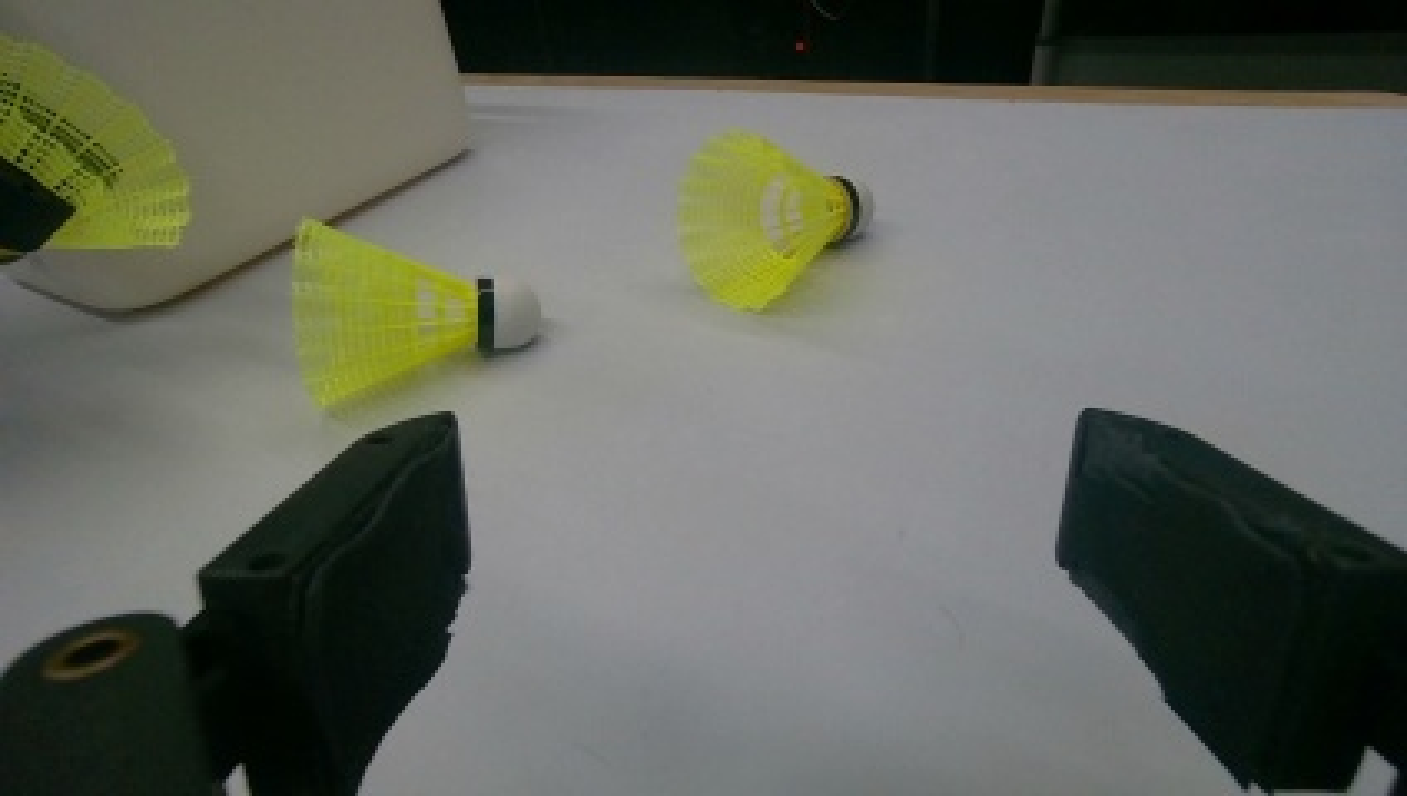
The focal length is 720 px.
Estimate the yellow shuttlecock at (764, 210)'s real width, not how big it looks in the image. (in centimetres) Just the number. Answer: 5.7
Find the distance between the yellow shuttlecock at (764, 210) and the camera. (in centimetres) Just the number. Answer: 29.6
